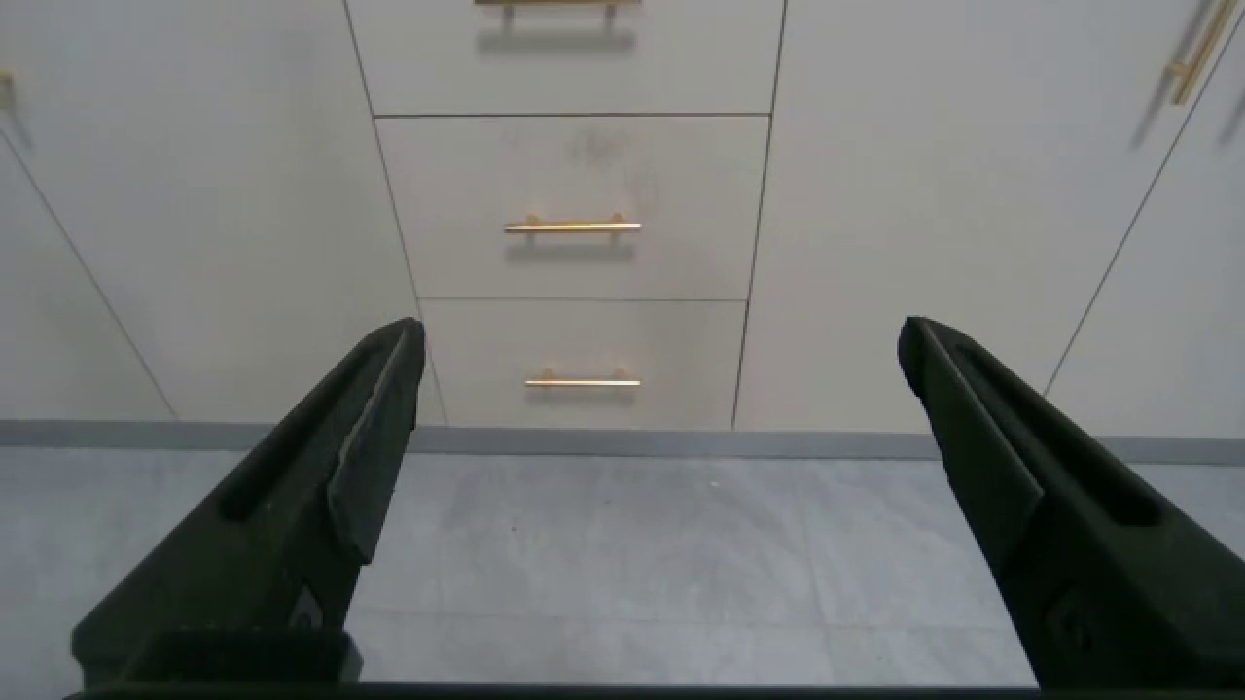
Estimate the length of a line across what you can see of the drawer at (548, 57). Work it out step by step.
True span ≈ 40.8 cm
Edges: (360, 57), (777, 57)
Span in pixels = 777 − 360 = 417 px
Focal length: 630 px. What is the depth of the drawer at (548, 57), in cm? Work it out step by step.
Distance from the camera = focal length × true span ÷ span in pixels = 630 × 40.8 ÷ 417 = 61.6 cm
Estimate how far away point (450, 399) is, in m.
0.920
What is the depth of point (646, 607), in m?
0.822
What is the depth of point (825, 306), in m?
0.804
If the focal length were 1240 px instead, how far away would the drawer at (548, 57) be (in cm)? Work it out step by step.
Distance from the camera = focal length × true span ÷ span in pixels = 1240 × 40.8 ÷ 417 = 121.3 cm
